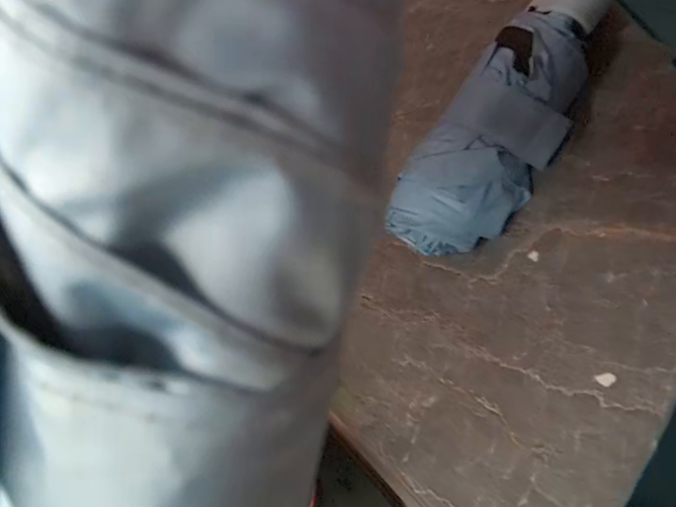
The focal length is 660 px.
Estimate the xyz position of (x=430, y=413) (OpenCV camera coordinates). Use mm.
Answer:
(51, 93, 445)

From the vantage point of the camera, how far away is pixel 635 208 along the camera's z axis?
0.404 meters

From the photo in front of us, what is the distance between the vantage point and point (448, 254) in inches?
18.77

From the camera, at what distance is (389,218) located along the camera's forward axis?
452mm

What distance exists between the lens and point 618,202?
1.350ft

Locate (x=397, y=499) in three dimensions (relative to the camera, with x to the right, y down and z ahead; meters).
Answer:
(0.031, 0.141, 0.436)

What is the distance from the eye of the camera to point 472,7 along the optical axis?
54.8cm

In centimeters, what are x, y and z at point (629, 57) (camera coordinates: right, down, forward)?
(16.0, -10.7, 43.9)

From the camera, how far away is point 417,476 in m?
0.435

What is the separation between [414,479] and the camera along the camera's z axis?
0.435 metres

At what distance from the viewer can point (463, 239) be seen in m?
0.443

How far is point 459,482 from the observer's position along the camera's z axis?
415 mm
